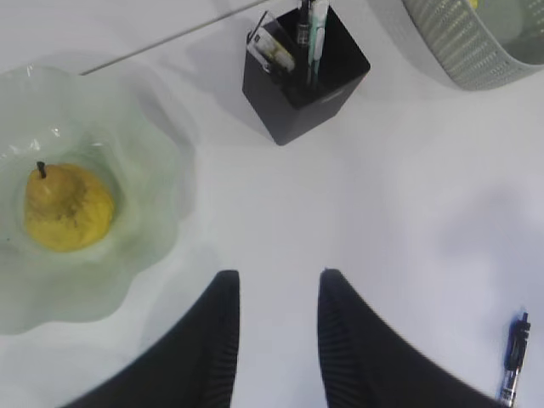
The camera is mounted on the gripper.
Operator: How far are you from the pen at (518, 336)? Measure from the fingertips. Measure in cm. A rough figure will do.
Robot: 38 cm
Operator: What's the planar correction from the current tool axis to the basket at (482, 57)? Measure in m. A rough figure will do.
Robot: right by 0.19 m / up by 0.05 m
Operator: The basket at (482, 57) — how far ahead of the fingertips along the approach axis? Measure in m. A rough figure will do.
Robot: 0.31 m
